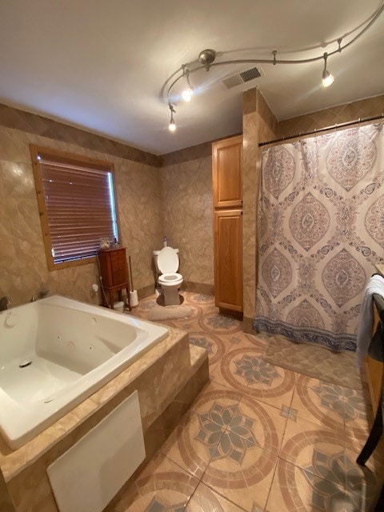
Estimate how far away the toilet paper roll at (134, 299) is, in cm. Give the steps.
Edges: (133, 289), (134, 307)
True size: about 26.2 cm
Apparent size = sqrt((134 - 133)^2 + (307 - 289)^2) = 18 px
Focal length: about 210 px
Distance = focal length * true size / apparent size = 210 * 26.2 / 18 = 305.7 cm
